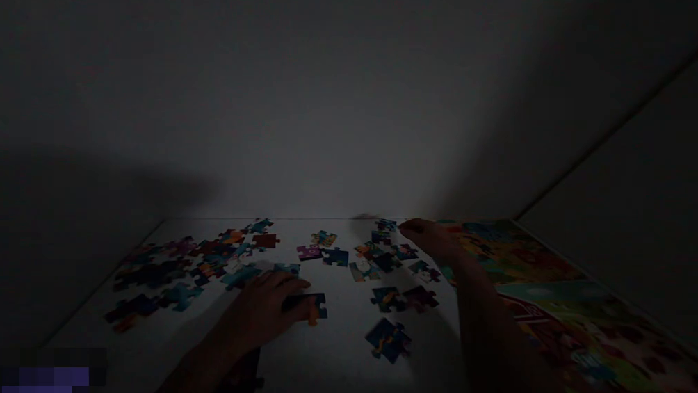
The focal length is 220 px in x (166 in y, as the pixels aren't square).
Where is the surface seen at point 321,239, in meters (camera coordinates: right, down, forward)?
(-0.061, 0.123, 0.471)

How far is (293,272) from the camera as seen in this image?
386 mm

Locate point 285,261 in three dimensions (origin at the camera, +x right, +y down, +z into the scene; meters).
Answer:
(-0.120, 0.161, 0.405)

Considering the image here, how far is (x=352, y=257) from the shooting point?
1.422ft

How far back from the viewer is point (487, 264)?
18.41 inches

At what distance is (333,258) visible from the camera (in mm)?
425

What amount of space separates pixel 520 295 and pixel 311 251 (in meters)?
0.398

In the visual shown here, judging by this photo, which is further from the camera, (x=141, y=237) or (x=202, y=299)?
(x=141, y=237)

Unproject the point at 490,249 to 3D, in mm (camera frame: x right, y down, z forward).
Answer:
(326, 162, 520)

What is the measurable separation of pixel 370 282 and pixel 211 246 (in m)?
0.317

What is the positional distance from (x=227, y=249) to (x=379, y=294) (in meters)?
0.301

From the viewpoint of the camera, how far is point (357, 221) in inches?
21.57

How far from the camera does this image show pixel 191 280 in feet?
1.129

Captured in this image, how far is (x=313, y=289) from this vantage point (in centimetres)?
35.5

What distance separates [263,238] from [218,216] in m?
0.135

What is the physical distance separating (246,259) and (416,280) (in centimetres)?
31.7

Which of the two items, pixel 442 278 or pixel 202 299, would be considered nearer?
pixel 202 299

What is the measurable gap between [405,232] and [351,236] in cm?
13.0

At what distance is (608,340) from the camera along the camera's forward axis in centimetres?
35.7

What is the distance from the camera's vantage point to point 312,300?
0.324 meters

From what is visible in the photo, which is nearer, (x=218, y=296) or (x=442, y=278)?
(x=218, y=296)
